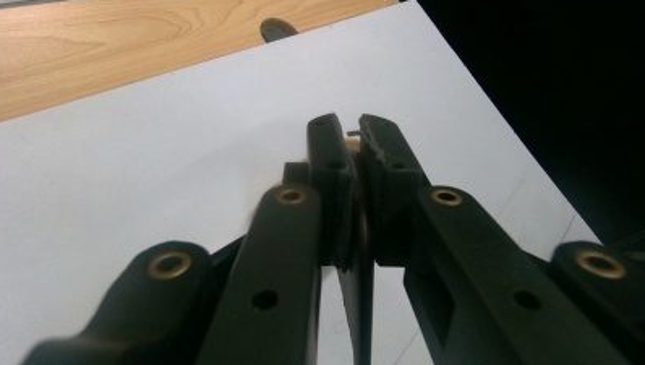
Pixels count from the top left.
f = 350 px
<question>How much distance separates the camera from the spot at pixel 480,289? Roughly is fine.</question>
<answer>The camera is separated from the spot at pixel 480,289 by 0.05 m.</answer>
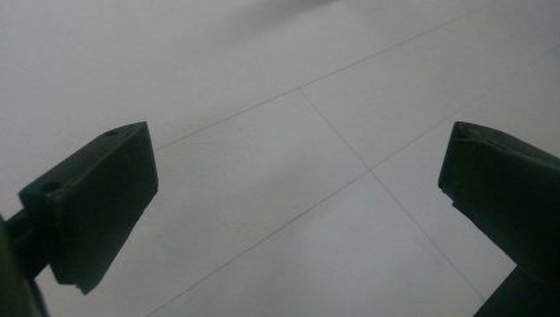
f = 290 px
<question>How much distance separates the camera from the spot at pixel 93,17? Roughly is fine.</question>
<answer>The camera is separated from the spot at pixel 93,17 by 0.26 m.</answer>
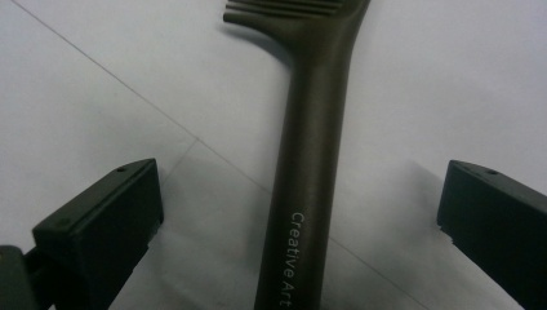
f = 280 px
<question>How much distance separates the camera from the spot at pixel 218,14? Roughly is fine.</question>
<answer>The camera is separated from the spot at pixel 218,14 by 0.10 m.</answer>
